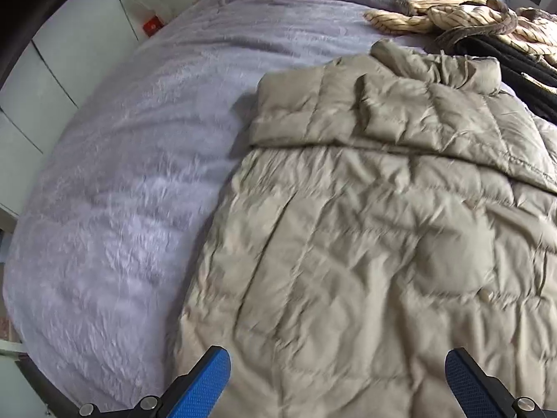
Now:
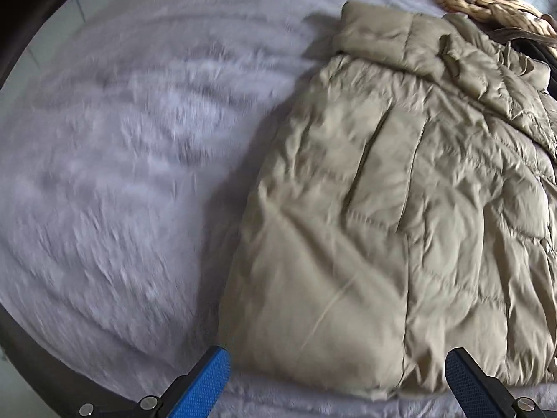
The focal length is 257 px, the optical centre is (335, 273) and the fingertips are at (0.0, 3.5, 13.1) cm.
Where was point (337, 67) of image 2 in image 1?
[248, 166]
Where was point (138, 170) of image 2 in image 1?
[122, 291]
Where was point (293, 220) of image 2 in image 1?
[200, 338]
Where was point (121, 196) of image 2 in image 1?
[114, 313]
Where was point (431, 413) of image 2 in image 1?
out of view
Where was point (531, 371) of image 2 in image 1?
out of view
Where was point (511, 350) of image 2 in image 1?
out of view
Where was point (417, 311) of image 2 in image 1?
[287, 401]
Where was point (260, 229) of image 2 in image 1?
[180, 348]
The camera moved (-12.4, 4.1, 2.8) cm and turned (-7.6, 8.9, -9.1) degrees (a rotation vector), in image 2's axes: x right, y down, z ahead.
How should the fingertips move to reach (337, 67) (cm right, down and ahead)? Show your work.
Match in image 1: (248, 166)
Lens distortion: too large to triangulate
Depth by eye ≈ 21.0 cm
Right of the camera ≈ 0.2 cm
Down from the camera ≈ -22.0 cm
From the fingertips = (right, down, depth) - fingertips = (0.2, -22.0, 21.0) - (0.0, 3.5, 13.1) = (0.2, -25.5, 7.9) cm
If I closed now, would that point be between the fingertips? no
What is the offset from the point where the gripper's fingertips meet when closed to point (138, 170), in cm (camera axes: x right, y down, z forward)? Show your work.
Match in image 1: (122, 291)
Lens distortion: too large to triangulate
Depth by eye ≈ 17.3 cm
Right of the camera ≈ -18.3 cm
Down from the camera ≈ -9.6 cm
From the fingertips = (right, down, depth) - fingertips = (-18.3, -9.6, 17.3) - (0.0, 3.5, 13.1) = (-18.3, -13.1, 4.2) cm
If I closed now, would that point be between the fingertips? no
